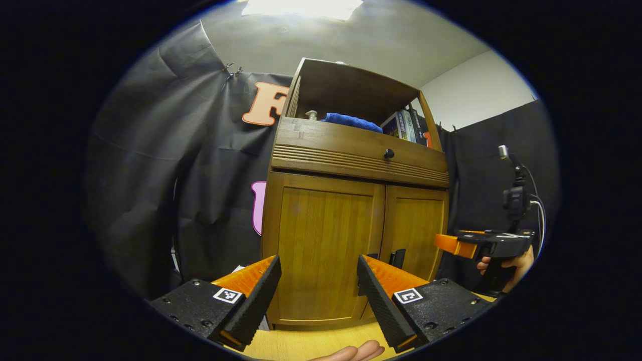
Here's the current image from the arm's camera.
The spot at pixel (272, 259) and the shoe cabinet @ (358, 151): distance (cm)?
31.3 cm
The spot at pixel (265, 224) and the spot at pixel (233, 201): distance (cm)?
41.2 cm
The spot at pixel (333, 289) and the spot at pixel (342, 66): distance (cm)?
88.0 cm
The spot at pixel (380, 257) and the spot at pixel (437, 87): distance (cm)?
231.1 cm
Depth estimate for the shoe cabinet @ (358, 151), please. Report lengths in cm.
36.0 cm
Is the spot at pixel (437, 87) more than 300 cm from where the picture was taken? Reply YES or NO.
NO
